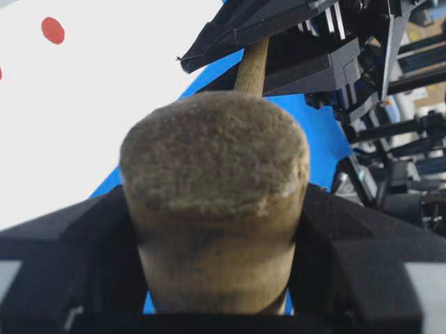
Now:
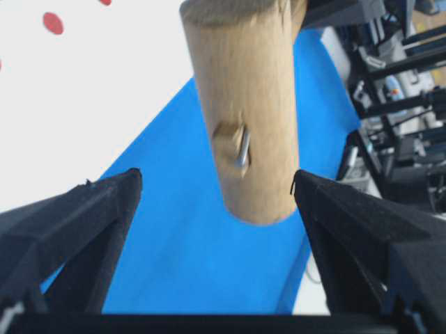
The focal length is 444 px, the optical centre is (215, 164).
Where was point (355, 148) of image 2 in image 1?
[346, 176]
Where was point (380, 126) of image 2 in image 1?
[373, 150]
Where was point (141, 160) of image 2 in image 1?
hidden
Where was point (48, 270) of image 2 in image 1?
on the gripper
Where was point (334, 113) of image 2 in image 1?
[323, 140]
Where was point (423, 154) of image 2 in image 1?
[417, 179]
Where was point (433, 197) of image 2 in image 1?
[428, 226]
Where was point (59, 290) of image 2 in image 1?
on the gripper
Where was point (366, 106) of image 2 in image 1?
[357, 130]
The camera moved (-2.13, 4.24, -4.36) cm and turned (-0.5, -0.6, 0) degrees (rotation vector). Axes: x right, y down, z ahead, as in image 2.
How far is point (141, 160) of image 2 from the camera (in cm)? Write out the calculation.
Same point in image 1: hidden, so can't triangulate
Depth ≈ 40.1 cm
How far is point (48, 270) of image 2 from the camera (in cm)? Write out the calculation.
Same point in image 1: it moves with the camera, so can't triangulate
Depth ≈ 9.5 cm
